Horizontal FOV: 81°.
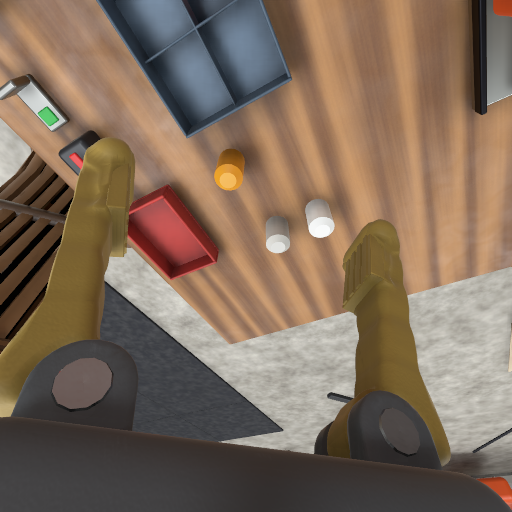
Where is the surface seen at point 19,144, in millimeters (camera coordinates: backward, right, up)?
(-1116, -888, 418)

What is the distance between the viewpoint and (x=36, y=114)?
324 millimetres

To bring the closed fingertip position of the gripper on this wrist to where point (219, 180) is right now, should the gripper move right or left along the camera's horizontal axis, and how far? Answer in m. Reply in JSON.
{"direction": "left", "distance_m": 0.038}

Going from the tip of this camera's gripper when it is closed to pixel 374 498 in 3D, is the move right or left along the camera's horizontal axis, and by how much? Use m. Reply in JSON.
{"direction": "right", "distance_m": 0.019}

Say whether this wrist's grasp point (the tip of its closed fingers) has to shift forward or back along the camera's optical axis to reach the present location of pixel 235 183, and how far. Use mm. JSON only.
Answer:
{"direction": "forward", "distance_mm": 194}

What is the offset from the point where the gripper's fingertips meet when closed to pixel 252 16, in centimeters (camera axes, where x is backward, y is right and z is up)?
(-13.4, -0.1, 19.5)

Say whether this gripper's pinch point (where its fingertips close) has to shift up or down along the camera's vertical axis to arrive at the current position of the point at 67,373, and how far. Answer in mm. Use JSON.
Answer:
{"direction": "down", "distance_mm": 42}

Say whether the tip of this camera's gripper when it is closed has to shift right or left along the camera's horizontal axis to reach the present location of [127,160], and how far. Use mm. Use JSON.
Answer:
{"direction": "left", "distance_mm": 45}

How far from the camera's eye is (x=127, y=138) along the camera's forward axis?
0.347m

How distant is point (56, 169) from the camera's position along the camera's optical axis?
1.229 feet

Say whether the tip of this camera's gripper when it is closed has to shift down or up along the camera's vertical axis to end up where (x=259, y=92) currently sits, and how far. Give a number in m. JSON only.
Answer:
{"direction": "up", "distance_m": 0.138}

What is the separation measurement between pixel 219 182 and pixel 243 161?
4.6cm

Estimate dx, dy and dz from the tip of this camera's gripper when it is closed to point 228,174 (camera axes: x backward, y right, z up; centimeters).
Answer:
(-18.7, -2.8, 6.7)

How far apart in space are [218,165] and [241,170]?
26 millimetres

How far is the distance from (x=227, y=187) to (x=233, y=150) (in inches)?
2.01

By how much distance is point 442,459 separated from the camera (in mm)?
67

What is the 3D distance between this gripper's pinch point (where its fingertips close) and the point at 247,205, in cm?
27.4

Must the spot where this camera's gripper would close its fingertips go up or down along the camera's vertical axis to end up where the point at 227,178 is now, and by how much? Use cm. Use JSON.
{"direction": "up", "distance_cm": 6.3}

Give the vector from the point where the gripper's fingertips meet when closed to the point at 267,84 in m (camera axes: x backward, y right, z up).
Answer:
(-0.164, 0.013, 0.151)

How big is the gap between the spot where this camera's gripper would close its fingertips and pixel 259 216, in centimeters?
28.3
